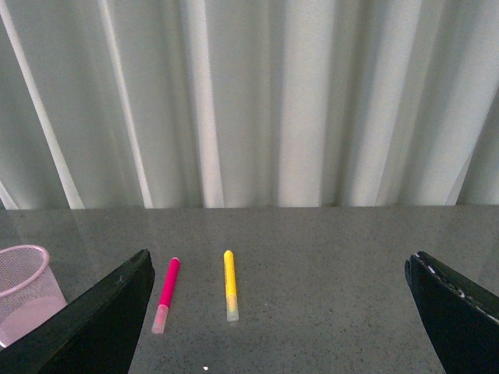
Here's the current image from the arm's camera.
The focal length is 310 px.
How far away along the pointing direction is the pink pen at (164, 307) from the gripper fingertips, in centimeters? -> 21.3 centimeters ahead.
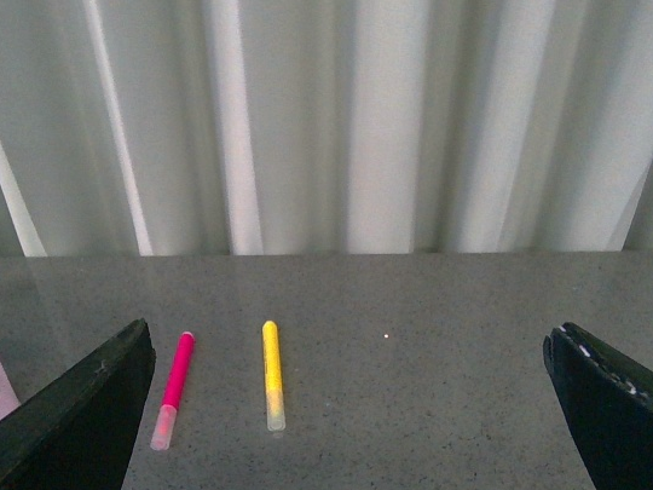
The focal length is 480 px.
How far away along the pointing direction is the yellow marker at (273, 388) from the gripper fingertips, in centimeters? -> 23.6 centimeters ahead.
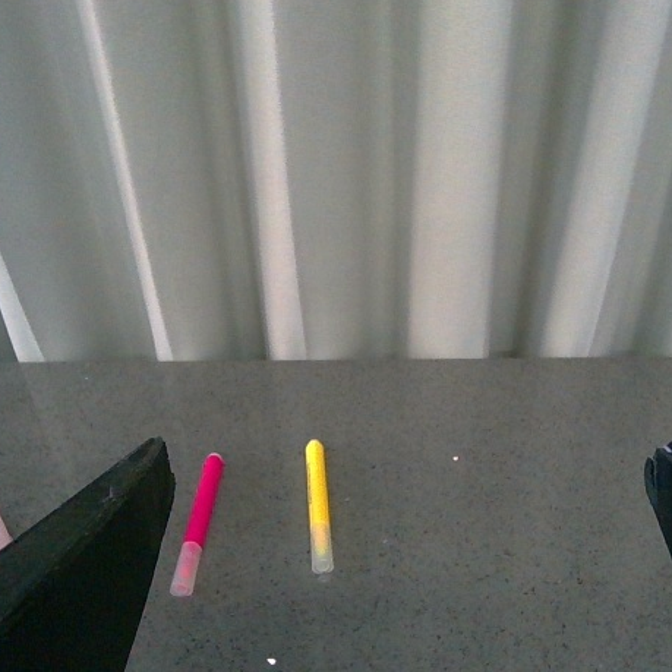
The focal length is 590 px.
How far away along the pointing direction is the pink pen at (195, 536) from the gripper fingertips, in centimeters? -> 22.1 centimeters ahead.
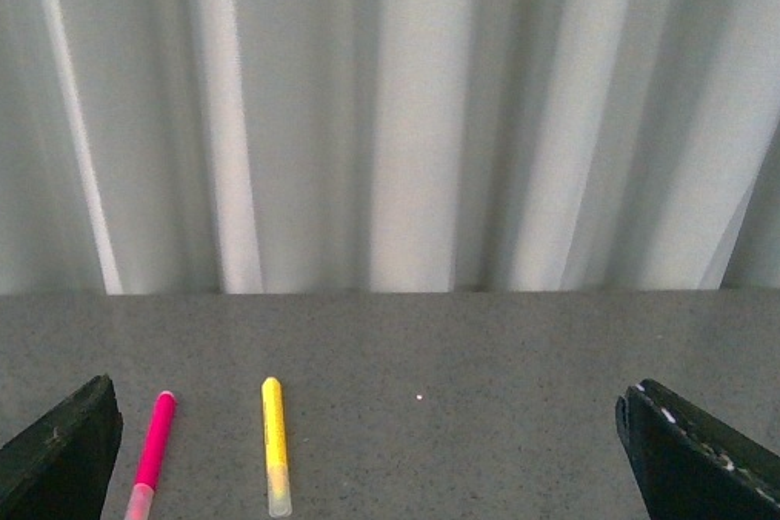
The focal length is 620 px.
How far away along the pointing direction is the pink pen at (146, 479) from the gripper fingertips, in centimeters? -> 22.1 centimeters ahead.
